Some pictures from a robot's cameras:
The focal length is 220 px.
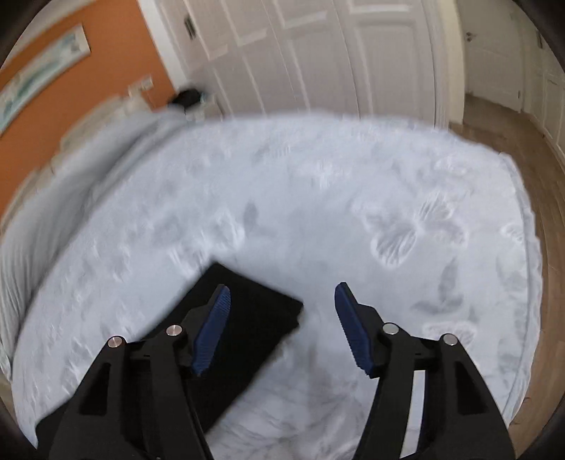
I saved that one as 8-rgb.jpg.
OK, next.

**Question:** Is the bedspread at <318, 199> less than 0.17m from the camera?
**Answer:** no

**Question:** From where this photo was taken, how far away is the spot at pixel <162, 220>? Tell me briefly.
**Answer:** It's about 0.347m away.

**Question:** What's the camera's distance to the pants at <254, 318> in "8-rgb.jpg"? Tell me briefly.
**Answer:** Roughly 0.179m.

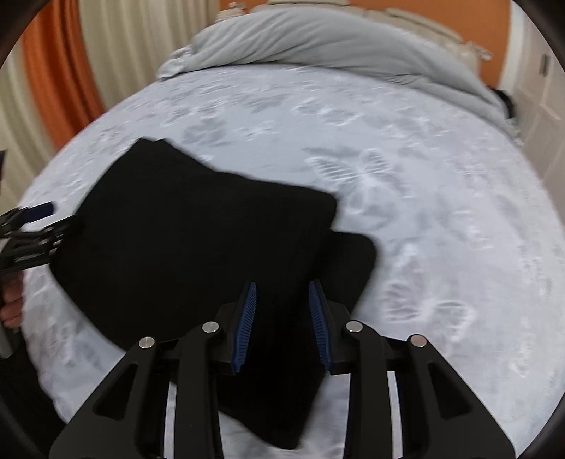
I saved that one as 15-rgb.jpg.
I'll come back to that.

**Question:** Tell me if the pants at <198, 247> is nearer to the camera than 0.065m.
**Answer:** no

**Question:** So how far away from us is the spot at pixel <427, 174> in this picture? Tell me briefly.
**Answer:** 0.260m, roughly.

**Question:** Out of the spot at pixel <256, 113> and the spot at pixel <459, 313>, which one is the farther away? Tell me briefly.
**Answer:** Farther: the spot at pixel <256, 113>

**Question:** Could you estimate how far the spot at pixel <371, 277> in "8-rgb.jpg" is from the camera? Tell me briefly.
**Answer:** Roughly 0.179m.

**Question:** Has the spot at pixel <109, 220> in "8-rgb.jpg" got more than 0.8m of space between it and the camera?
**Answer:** no

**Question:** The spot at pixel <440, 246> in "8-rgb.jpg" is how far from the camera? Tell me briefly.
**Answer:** Roughly 0.174m from the viewpoint.

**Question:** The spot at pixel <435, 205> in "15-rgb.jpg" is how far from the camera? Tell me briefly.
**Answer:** Depth: 0.222m.

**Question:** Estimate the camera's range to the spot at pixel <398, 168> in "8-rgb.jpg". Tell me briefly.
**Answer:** I'd estimate 0.269m.

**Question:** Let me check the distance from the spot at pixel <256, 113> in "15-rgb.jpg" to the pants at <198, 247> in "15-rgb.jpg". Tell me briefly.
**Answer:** approx 0.317m

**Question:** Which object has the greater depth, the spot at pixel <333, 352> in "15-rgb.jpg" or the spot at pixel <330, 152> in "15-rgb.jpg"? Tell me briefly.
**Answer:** the spot at pixel <330, 152> in "15-rgb.jpg"

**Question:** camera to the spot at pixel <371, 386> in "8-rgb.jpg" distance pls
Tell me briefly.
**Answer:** 0.116m.

